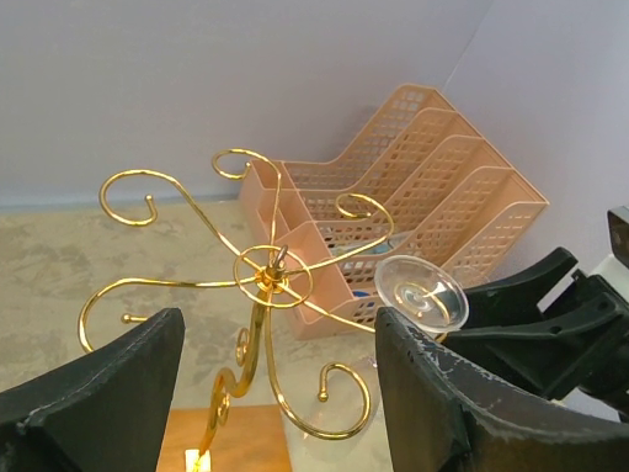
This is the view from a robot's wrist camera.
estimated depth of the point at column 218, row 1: 25.9in.
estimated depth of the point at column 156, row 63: 26.6in.
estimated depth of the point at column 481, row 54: 36.3in.
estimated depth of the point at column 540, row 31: 32.5in.
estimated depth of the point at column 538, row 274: 15.1in.
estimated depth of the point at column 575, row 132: 31.4in.
